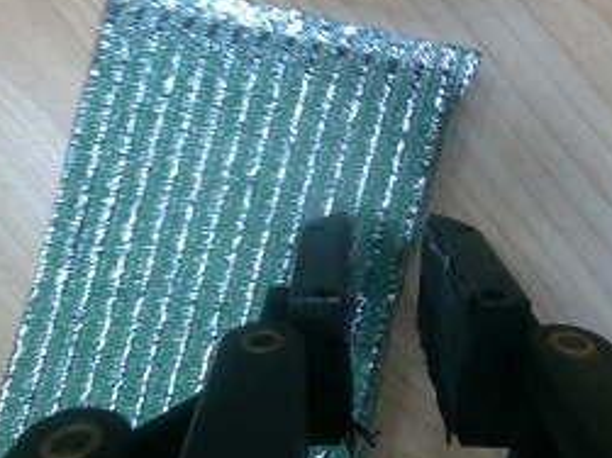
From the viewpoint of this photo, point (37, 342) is 5 inches away.
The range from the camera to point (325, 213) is 5 inches.
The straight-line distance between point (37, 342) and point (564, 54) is 6 inches.
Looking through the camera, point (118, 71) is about 5 inches away.
